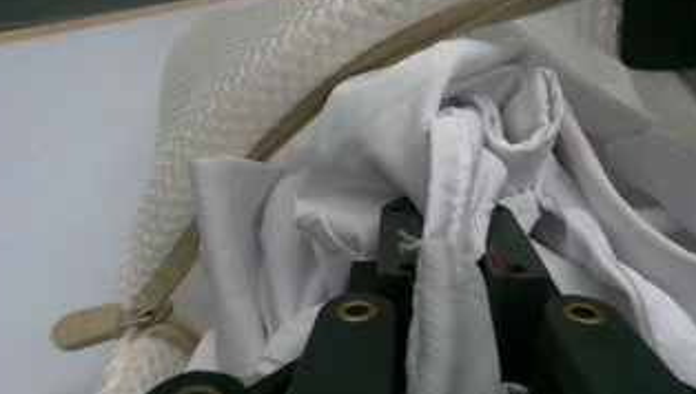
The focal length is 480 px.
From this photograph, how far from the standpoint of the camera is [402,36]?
102 mm

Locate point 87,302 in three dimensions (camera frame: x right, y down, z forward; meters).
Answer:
(-0.101, 0.041, 0.196)

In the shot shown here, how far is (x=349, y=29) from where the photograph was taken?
0.102 metres

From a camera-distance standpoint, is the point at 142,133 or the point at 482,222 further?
the point at 142,133

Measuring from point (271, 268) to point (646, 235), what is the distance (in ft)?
0.334

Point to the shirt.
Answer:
[457,282]

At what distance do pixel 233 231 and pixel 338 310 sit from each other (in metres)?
0.056

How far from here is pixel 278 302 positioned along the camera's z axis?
0.124 meters

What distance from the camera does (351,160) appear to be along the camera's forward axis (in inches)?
4.04

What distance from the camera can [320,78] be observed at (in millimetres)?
103

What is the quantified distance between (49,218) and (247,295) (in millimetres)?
158

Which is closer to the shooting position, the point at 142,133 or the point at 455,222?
the point at 455,222

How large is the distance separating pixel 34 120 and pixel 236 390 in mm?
296

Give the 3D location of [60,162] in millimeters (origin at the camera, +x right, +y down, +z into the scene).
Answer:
(-149, -18, 267)

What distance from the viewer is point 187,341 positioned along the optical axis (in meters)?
0.141

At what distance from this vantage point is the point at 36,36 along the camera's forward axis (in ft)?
1.286

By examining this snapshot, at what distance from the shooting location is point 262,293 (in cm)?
12.7

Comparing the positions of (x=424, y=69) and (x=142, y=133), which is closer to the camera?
(x=424, y=69)
